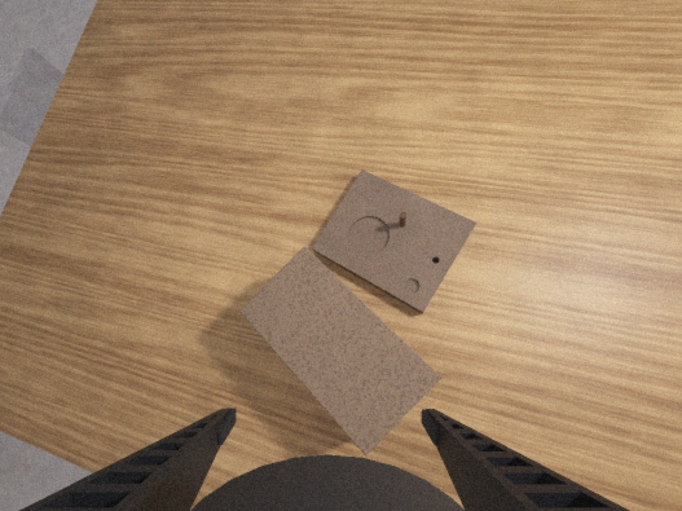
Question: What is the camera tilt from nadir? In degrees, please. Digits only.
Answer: 20

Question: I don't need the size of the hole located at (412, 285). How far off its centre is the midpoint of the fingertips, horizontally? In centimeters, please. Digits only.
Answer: 11.0

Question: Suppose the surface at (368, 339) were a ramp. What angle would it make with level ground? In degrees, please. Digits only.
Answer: 0

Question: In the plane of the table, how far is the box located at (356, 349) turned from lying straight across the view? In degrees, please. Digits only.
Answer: 45

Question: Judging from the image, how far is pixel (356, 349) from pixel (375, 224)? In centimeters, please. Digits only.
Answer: 16.3

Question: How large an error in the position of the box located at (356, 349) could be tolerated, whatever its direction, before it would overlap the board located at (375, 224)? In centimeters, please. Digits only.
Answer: 1.1

